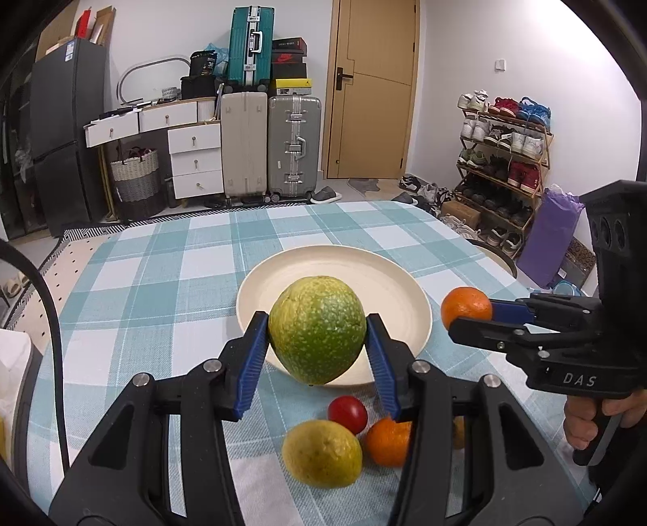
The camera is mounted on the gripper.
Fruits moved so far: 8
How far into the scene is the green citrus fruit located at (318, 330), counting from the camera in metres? roughly 0.10 meters
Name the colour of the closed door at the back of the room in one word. Tan
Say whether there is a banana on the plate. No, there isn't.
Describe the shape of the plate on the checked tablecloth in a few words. Round and shallow
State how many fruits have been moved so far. So far, 8 fruits have been moved.
